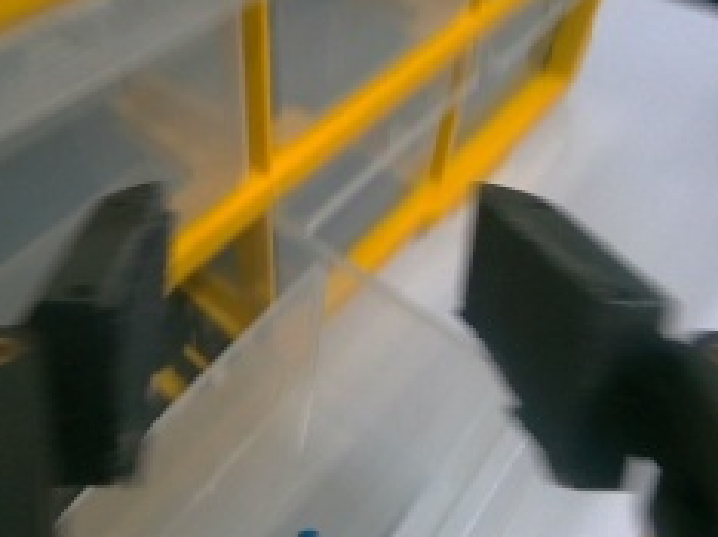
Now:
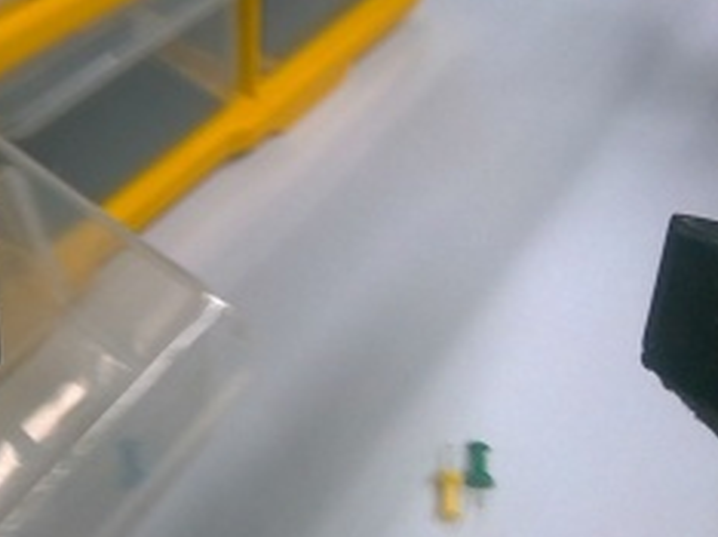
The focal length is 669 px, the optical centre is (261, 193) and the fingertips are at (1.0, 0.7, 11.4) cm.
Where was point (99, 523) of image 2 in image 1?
out of view
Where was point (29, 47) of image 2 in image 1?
[323, 160]
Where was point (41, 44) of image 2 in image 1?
[330, 157]
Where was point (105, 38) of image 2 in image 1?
[369, 148]
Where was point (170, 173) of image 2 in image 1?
[374, 251]
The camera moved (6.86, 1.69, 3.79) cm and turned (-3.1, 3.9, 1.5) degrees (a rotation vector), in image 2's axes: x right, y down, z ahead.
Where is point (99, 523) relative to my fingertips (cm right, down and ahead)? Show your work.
Same point in image 1: out of view, so can't triangulate
Depth ≈ 12.3 cm
Right of the camera = (x − centre x) × depth / focal length = (99 − 261) × 12.3 / 669 = -3.0 cm
Down from the camera = (y − centre y) × depth / focal length = (523 − 193) × 12.3 / 669 = 6.1 cm
From the fingertips = (right, down, depth) − fingertips = (-3.0, 6.1, 12.3) − (1.0, 0.7, 11.4) = (-4.0, 5.4, 0.9) cm
Between the fingers? no
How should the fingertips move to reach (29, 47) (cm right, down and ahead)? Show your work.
Same point in image 1: (323, 160)
Lens distortion: small
Corrected for the turn = (323, 160) rotated by (3.1, -3.9, -1.5) degrees = (276, 123)
Disparity in x = 276 − 29 = 247 px
Pixels from centre = 276 − 261 = 15 px
Depth = (focal length × move right − pixels from centre × move ahead) / disparity = (669 × 6.86 − 15 × 3.79) / 247 = (4589.34 − 56.85) / 247 = 4532.49 / 247 = 18.4 cm
Right of the camera = (x − centre x) × depth / focal length = (29 − 261) × 18.4 / 669 = -6.4 cm
Down from the camera = (y − centre y) × depth / focal length = (47 − 193) × 18.4 / 669 = -4.0 cm
From the fingertips = (right, down, depth) − fingertips = (-6.4, -4.0, 18.4) − (1.0, 0.7, 11.4) = (-7.4, -4.7, 7.0) cm
Between the fingers? no
